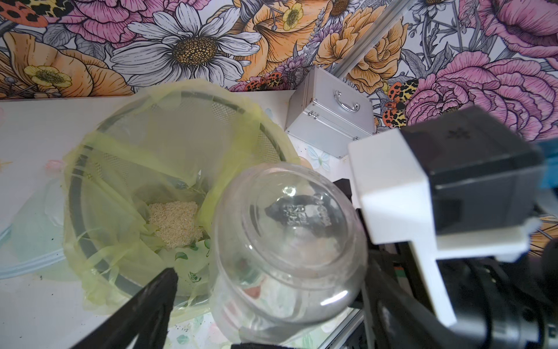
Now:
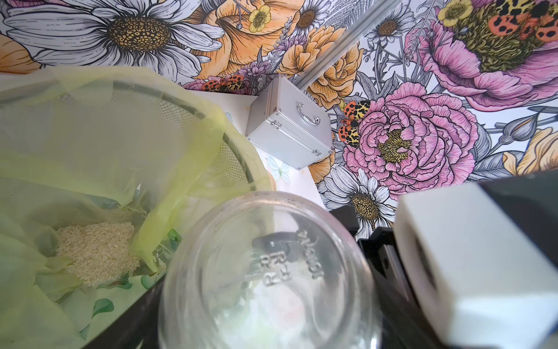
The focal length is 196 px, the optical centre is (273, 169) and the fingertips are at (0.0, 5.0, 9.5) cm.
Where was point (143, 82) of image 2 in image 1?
[200, 90]
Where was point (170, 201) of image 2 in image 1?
[222, 181]
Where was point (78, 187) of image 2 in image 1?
[164, 169]
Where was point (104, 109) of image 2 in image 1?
[176, 112]
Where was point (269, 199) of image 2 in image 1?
[292, 169]
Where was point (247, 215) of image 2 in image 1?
[275, 178]
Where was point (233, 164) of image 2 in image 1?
[269, 149]
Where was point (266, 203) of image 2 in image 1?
[290, 172]
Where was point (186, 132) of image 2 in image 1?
[231, 125]
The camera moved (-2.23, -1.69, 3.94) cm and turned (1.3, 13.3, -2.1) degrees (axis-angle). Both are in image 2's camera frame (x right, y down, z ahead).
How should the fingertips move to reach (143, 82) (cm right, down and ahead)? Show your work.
Same point in image 1: (200, 90)
Lens distortion: small
Without the rotation = (200, 90) rotated by (-1.3, -13.3, 2.1) degrees = (147, 82)
Parallax in x = 147 - 143 = 4 px, too small to triangulate
Depth by eye ~ 18.8 cm
Right of the camera ~ -12.4 cm
Down from the camera ~ -7.8 cm
From the fingertips = (right, down, depth) - fingertips = (-12.4, -7.8, 18.8) - (0.0, 5.0, 9.5) = (-12.4, -12.8, 9.3) cm
Would closing now pinch that exact spot? no
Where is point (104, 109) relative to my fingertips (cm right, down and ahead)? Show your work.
Same point in image 1: (176, 112)
Lens distortion: small, but non-square pixels can throw off triangulation
Depth by eye ~ 17.4 cm
Right of the camera ~ -15.0 cm
Down from the camera ~ -5.0 cm
From the fingertips = (right, down, depth) - fingertips = (-15.0, -5.0, 17.4) - (0.0, 5.0, 9.5) = (-15.0, -10.0, 7.9) cm
Would closing now pinch that exact spot? no
